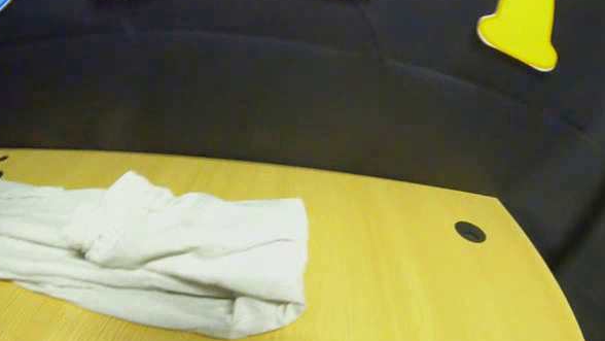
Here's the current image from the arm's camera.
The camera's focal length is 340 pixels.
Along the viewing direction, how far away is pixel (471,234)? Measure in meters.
Roughly 0.472 m.
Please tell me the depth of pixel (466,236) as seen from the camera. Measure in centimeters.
Roughly 46.4 cm.
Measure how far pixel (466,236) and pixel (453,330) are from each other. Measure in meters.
Roughly 0.210 m.
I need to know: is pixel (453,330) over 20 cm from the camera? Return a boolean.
True
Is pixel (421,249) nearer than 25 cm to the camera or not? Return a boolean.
False
